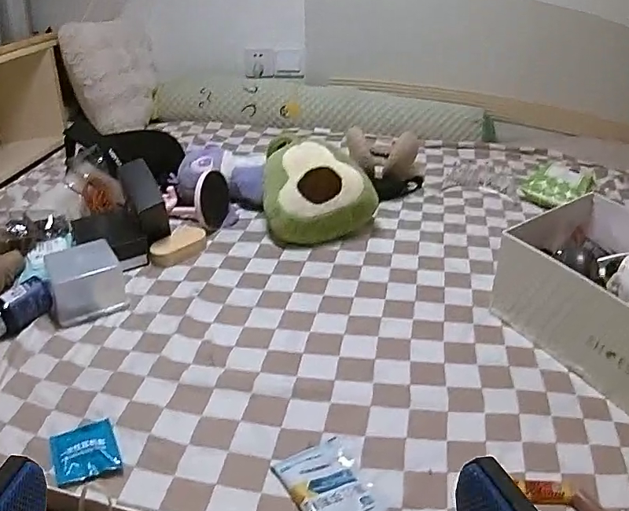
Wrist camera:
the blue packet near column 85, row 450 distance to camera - 37.8 centimeters
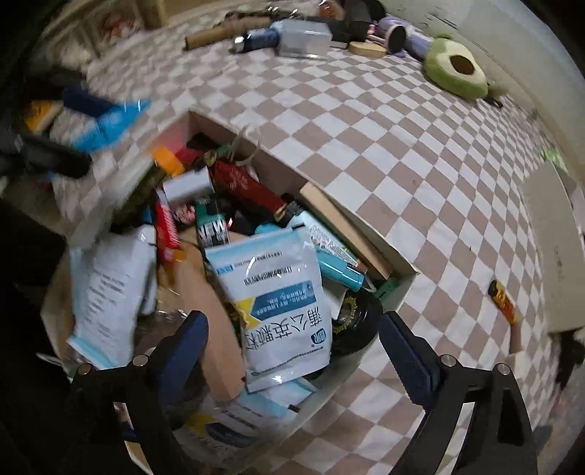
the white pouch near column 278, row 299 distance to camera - 13.5 centimeters
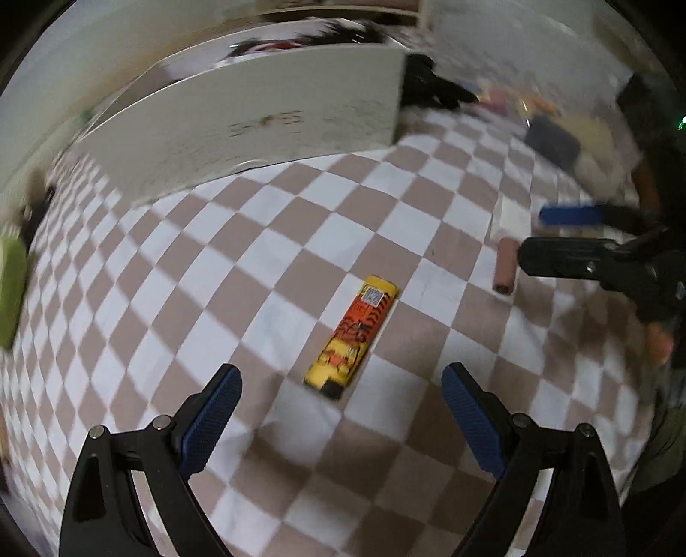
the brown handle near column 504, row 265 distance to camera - 16.3 centimeters
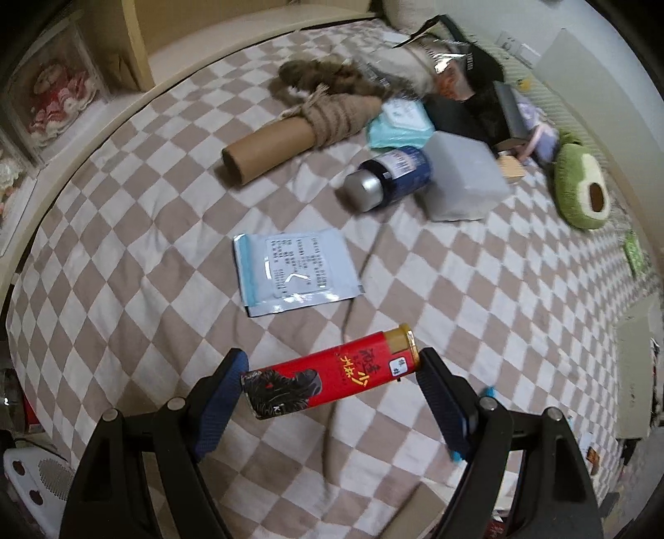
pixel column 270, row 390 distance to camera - 9.9 centimeters
